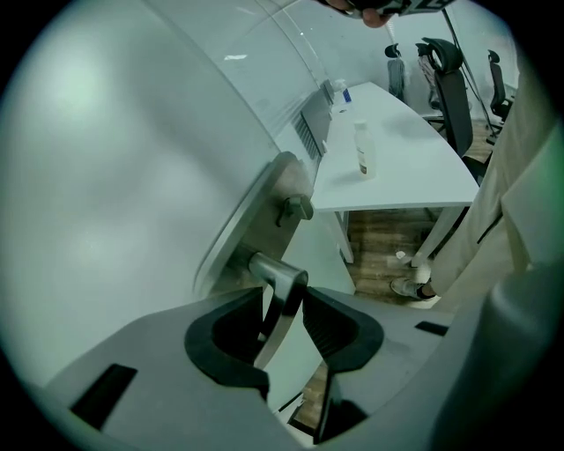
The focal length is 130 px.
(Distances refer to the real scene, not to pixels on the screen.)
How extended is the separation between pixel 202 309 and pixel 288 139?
0.523 metres

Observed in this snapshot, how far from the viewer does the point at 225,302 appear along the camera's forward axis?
0.217ft

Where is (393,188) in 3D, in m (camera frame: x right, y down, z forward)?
(0.338, -0.112, 0.331)

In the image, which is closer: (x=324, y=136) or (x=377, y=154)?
(x=377, y=154)

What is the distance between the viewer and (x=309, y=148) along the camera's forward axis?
1.781 ft

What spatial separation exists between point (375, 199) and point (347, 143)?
39.1cm

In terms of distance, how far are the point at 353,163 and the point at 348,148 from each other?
132 mm

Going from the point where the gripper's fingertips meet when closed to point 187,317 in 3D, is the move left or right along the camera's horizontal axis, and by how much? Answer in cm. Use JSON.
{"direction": "left", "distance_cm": 5.4}

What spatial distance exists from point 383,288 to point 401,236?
409mm

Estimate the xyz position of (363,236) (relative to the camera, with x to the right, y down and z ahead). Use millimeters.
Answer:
(636, 95, 954)

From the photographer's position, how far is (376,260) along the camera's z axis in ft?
2.692

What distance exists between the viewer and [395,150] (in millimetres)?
387

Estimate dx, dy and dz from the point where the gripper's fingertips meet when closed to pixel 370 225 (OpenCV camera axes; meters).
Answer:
(0.704, -0.041, 0.857)

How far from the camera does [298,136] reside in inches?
19.34

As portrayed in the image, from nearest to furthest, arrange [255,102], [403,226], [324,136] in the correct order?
[255,102], [324,136], [403,226]

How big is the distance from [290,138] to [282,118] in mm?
81

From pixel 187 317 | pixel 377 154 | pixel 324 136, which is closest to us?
pixel 187 317

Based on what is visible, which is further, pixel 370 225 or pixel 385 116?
pixel 370 225

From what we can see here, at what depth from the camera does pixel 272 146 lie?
1.143 feet

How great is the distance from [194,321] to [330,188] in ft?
1.669

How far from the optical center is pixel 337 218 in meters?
0.544

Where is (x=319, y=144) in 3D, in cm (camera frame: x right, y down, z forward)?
(16.6, -36.5, 53.8)

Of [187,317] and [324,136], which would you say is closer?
[187,317]

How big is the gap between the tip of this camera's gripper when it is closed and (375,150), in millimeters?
616

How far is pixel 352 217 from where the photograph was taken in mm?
1079

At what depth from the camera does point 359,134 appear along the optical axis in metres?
0.306

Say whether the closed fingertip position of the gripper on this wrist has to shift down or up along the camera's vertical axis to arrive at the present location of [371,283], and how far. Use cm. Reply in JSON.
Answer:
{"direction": "down", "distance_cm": 34.7}
